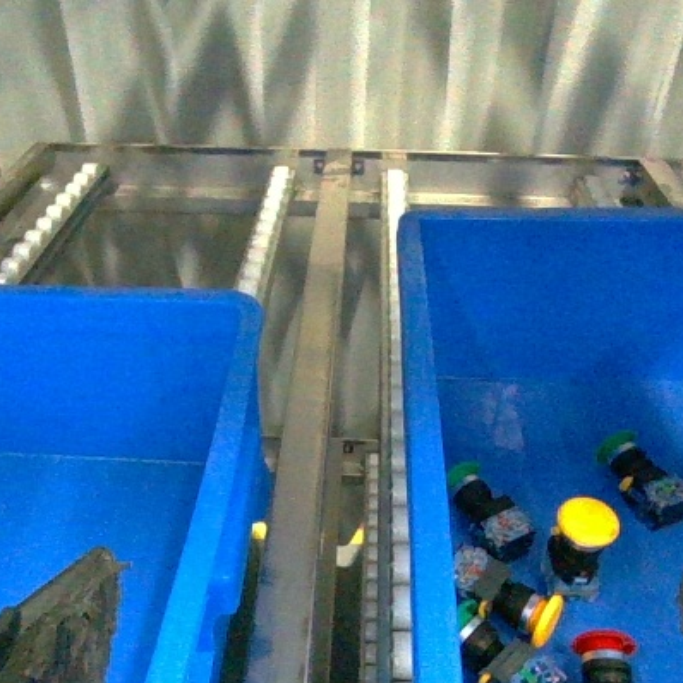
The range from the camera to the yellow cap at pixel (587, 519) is 477 millimeters.
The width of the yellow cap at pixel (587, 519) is 40 millimeters.
